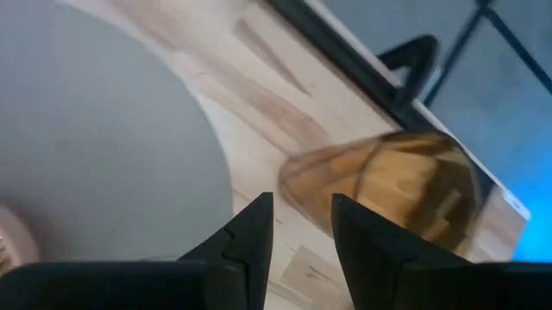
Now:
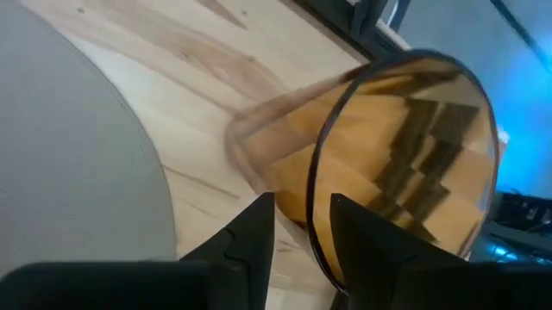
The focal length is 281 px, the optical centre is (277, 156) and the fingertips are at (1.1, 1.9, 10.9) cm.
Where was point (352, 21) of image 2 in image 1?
[393, 99]
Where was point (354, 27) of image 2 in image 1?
[395, 105]
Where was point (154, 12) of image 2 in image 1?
[248, 79]
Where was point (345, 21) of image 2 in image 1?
[387, 98]
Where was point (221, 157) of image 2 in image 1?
[275, 187]
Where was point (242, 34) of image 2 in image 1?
[307, 100]
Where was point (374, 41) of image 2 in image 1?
[409, 116]
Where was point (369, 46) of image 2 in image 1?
[404, 119]
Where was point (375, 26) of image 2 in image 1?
[411, 104]
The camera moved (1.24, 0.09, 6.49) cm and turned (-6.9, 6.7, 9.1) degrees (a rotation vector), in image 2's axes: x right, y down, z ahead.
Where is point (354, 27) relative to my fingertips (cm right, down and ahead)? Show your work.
Match in image 1: (395, 105)
Lens distortion: small
Without the rotation = (395, 105) rotated by (6.9, -6.7, -9.1) degrees = (349, 56)
Parallax in y = 56 − 27 = 29 px
Pixels from centre = 56 − 156 = -100 px
Depth = (focal length × move down − pixels from centre × move ahead) / parallax = (281 × 0.09 − (-100) × 6.49) / 29 = (25.29 − (-649)) / 29 = 674.29 / 29 = 23.3 cm
Right of the camera ≈ 6.5 cm
Down from the camera ≈ -10.7 cm
From the fingertips = (right, down, depth) − fingertips = (6.5, -10.7, 23.3) − (1.1, 1.9, 10.9) = (5.4, -12.6, 12.4) cm
Would closing now pinch that exact spot? no
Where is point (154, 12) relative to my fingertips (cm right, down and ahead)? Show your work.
Match in image 1: (248, 79)
Lens distortion: small
Without the rotation = (248, 79) rotated by (6.9, -6.7, -9.1) degrees = (197, 48)
Parallax in x = 197 − 154 = 43 px
Pixels from centre = 197 − 277 = -80 px
Depth = (focal length × move right − pixels from centre × move ahead) / parallax = (281 × 1.24 − (-80) × 6.49) / 43 = (348.44 − (-519.2)) / 43 = 867.64 / 43 = 20.2 cm
Right of the camera ≈ -8.9 cm
Down from the camera ≈ -10.5 cm
From the fingertips = (right, down, depth) − fingertips = (-8.9, -10.5, 20.2) − (1.1, 1.9, 10.9) = (-10.0, -12.4, 9.3) cm
Would closing now pinch that exact spot? no
